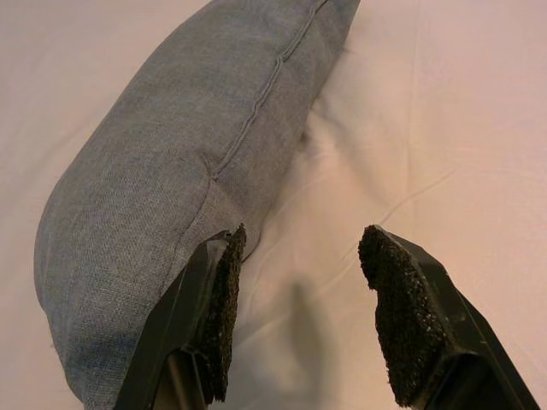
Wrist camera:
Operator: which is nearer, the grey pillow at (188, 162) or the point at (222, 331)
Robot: The point at (222, 331)
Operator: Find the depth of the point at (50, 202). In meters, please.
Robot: About 0.200 meters
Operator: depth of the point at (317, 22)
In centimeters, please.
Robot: About 28.3 centimeters
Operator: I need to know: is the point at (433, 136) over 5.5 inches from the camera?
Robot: Yes
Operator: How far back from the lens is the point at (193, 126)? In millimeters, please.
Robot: About 191 millimeters
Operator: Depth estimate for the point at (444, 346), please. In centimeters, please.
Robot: About 6.6 centimeters
